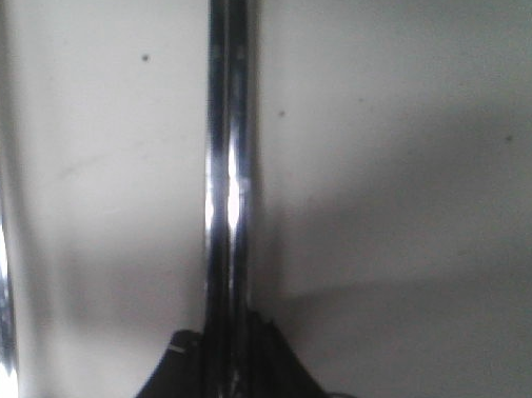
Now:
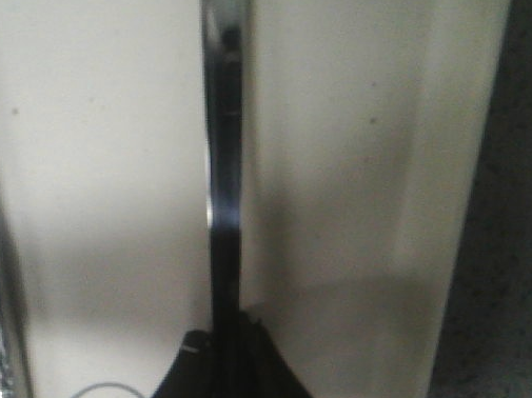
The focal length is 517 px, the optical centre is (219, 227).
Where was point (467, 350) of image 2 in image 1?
out of view
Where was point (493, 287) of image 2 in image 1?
out of view
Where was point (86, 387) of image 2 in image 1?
hidden
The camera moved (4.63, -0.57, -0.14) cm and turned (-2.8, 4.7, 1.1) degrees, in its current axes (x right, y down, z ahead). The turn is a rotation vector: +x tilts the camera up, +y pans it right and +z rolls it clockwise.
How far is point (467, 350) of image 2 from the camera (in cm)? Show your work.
Match in image 1: out of view, so can't triangulate
Estimated depth ≈ 12.6 cm
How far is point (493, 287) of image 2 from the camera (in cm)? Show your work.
Match in image 1: out of view, so can't triangulate
Estimated depth ≈ 12.1 cm
